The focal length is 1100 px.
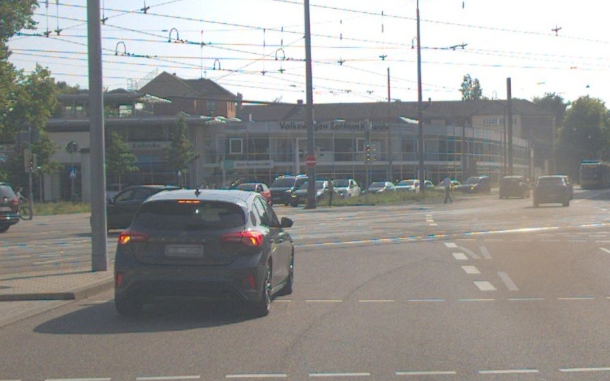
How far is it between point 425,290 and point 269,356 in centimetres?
675

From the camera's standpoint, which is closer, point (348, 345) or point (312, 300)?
point (348, 345)

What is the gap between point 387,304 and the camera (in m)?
14.4

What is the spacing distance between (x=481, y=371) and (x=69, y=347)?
4.06 metres

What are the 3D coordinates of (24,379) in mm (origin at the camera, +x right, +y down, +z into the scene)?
(-2186, 1419, 8888)

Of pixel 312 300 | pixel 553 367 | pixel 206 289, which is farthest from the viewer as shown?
pixel 312 300

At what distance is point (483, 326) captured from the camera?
12.1 m

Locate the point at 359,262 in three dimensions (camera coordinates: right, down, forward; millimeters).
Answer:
(1059, 1325, 21116)

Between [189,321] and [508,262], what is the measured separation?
1003 cm

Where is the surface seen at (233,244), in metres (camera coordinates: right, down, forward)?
(-0.79, 0.57, 12.21)

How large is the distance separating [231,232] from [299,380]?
3.83 meters

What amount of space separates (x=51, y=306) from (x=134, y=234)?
2.23m

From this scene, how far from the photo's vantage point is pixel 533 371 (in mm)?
9011

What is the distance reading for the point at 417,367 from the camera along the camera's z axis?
30.5 feet

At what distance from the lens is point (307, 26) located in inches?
2344

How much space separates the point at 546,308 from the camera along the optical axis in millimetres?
13863

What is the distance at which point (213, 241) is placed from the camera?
12168mm

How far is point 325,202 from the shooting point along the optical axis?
63972mm

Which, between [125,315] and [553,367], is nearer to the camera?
[553,367]

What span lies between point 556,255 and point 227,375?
14775 millimetres

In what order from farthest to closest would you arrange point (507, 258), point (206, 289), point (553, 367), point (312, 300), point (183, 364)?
1. point (507, 258)
2. point (312, 300)
3. point (206, 289)
4. point (183, 364)
5. point (553, 367)

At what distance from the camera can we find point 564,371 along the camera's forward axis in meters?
9.00

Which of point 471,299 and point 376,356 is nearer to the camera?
point 376,356
